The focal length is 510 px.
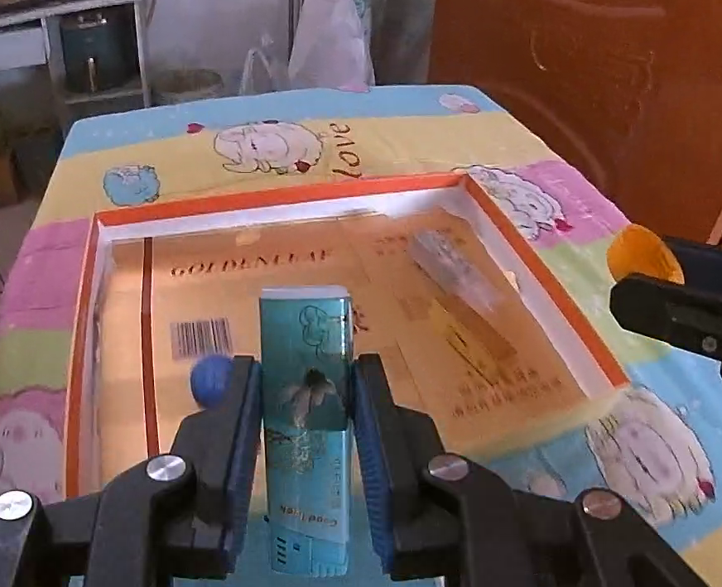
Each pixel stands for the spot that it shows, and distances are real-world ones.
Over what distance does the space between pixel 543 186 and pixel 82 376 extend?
1.424 ft

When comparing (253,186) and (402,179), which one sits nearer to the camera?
(402,179)

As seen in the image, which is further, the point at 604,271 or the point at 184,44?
the point at 184,44

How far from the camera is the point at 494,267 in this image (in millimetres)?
370

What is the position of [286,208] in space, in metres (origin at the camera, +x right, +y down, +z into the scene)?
(-0.056, -0.064, 0.377)

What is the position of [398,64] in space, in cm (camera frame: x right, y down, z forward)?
(14.6, -79.7, 165.7)

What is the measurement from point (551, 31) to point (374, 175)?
56.5cm

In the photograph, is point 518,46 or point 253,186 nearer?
point 253,186

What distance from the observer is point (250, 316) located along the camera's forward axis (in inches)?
12.23

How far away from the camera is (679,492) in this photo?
0.796ft

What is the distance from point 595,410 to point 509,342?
0.250 feet

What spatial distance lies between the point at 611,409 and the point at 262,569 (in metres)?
0.22

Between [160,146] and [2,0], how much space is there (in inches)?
60.81

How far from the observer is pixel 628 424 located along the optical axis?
0.28 metres

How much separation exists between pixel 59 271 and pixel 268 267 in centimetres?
15.8

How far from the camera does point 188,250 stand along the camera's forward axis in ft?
1.15

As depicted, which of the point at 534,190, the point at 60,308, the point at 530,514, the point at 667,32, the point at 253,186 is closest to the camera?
the point at 530,514

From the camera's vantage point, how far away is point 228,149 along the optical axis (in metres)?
0.48

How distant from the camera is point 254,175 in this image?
1.456 feet

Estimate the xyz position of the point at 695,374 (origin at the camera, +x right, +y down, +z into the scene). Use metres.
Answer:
(0.244, 0.065, 0.309)

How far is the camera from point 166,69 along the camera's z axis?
1878 millimetres

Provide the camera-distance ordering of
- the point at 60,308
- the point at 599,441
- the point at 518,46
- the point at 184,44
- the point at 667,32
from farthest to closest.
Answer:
the point at 184,44
the point at 518,46
the point at 667,32
the point at 60,308
the point at 599,441

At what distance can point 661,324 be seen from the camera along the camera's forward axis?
137mm
